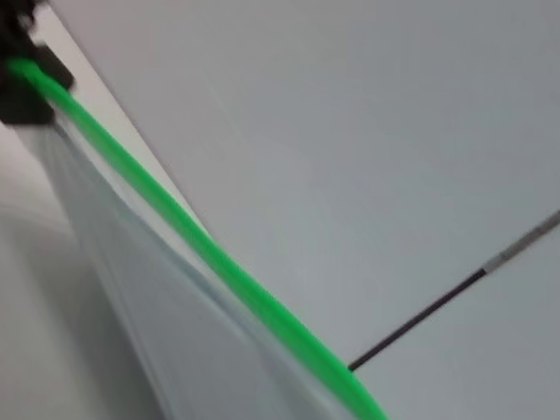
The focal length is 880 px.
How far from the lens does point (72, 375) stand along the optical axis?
0.347m

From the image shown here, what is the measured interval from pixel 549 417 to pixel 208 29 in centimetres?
26.3

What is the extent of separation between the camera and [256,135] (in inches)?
18.55

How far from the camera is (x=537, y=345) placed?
1.367 ft

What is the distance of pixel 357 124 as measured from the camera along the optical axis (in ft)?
1.450

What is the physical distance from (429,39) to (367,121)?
1.94 inches

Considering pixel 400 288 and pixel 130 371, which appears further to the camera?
pixel 400 288

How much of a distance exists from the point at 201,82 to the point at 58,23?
0.339ft

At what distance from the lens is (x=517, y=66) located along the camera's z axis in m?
0.402

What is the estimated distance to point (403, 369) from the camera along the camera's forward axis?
45.0 cm

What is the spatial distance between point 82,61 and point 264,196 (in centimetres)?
13.8

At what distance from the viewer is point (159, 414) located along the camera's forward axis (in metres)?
0.368

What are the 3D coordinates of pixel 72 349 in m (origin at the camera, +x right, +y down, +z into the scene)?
(-0.084, 0.057, 0.356)

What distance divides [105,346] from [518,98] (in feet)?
0.702

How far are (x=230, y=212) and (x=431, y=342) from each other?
13.0 cm

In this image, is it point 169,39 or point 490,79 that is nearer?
point 490,79

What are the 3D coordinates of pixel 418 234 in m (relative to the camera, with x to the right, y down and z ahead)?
(0.068, 0.012, 0.435)

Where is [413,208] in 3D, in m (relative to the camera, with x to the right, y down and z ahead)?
(0.066, -0.001, 0.434)

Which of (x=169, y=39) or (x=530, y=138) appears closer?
(x=530, y=138)

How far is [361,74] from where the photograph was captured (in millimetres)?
438

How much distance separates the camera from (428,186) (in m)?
0.429
